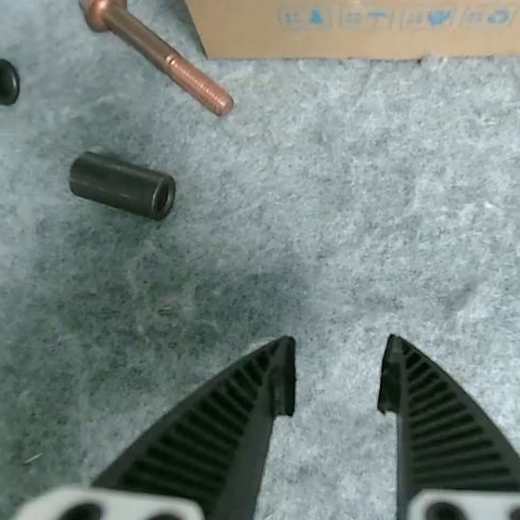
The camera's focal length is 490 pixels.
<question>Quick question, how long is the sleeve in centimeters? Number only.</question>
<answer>3.9</answer>
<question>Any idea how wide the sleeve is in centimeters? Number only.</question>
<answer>1.7</answer>
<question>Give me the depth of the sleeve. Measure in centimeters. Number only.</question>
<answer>18.0</answer>
